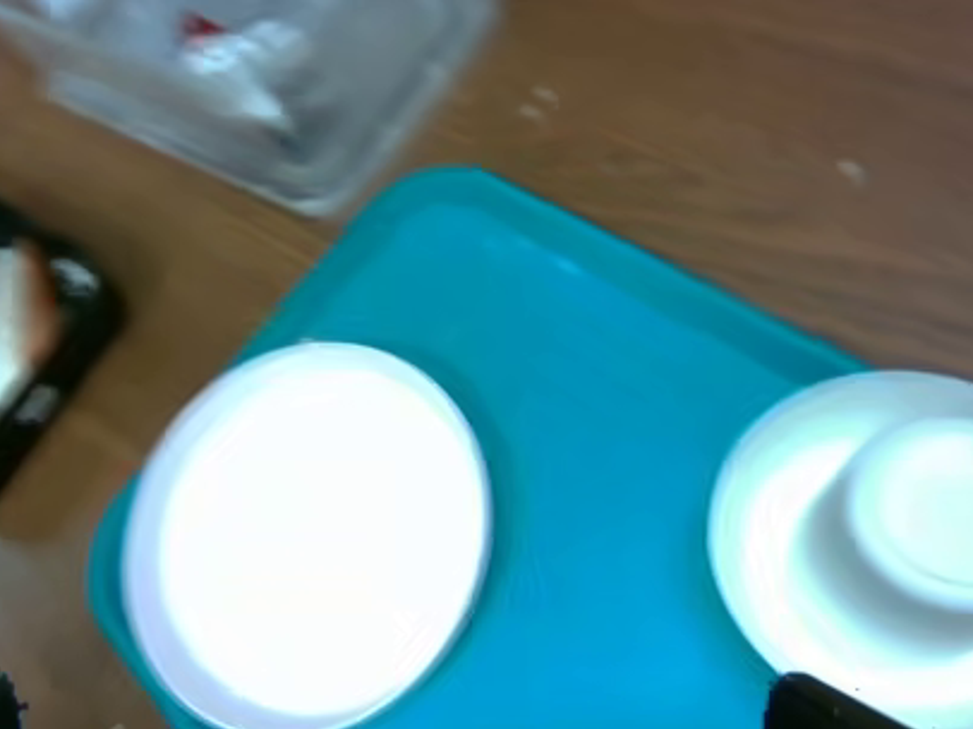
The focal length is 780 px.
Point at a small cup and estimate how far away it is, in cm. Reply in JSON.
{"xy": [959, 502], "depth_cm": 21.2}
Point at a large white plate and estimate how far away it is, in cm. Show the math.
Position in the image: (312, 528)
Edge pixels: (165, 682), (449, 397)
Size in the image = √((449 − 165)² + (682 − 397)²) = 402 px
Actual size ≈ 18.6 cm
Distance from the camera = focal length × actual size ÷ size in the image = 780 × 18.6 ÷ 402 = 36.1 cm
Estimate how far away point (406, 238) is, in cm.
42.1
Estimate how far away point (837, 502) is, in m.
0.230
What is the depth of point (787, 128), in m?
0.368
